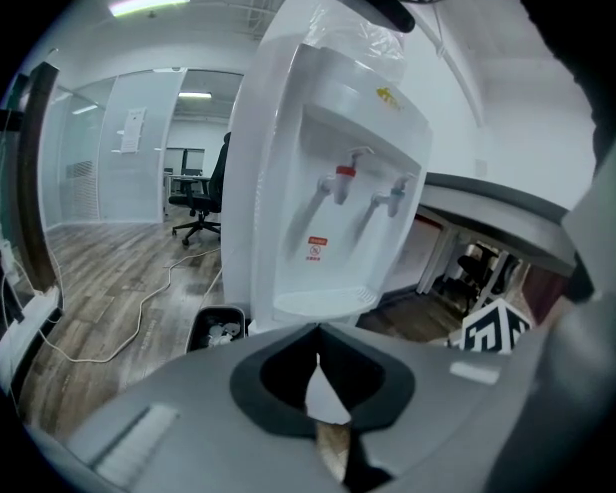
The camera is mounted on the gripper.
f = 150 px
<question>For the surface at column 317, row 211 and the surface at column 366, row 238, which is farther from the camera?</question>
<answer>The surface at column 366, row 238.</answer>
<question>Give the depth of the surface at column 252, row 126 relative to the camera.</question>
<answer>Roughly 33.3 cm.</answer>
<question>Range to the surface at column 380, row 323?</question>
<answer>Roughly 78.5 cm.</answer>
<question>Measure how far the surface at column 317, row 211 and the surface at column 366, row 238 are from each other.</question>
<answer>Roughly 11.9 cm.</answer>
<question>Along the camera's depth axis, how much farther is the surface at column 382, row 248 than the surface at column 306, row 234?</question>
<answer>Roughly 7.1 cm.</answer>
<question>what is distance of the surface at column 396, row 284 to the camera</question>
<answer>Roughly 95.0 cm.</answer>
